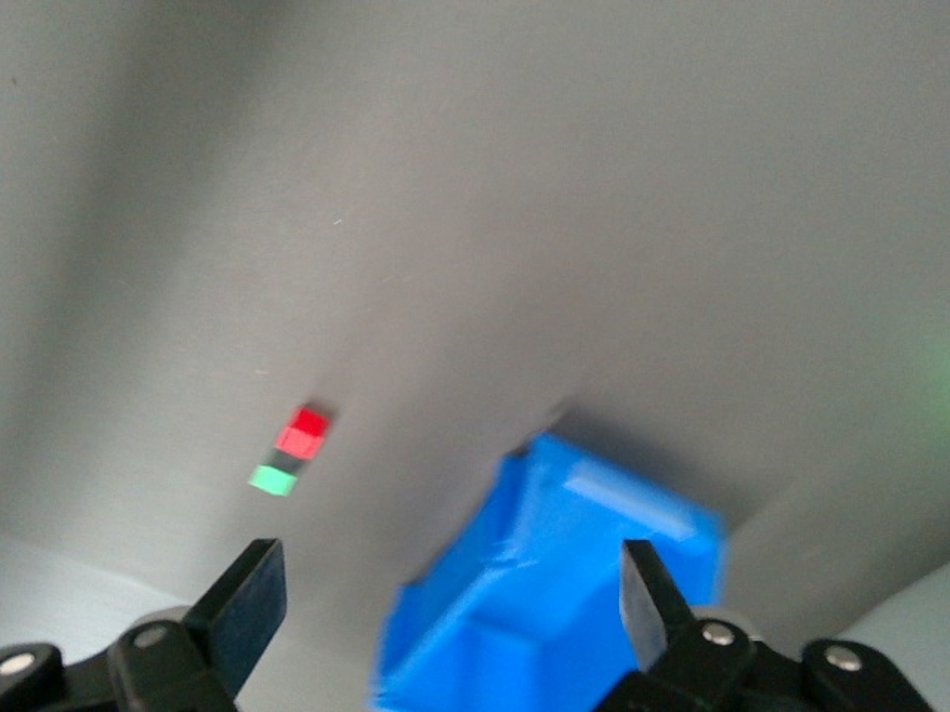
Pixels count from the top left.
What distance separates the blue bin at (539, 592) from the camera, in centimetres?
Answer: It's 66.2 centimetres away.
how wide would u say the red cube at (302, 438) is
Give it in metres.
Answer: Maybe 0.039 metres.
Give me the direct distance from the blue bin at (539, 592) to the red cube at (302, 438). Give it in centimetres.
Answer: Just about 32.7 centimetres.
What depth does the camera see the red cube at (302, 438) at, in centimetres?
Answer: 55.5 centimetres or so.
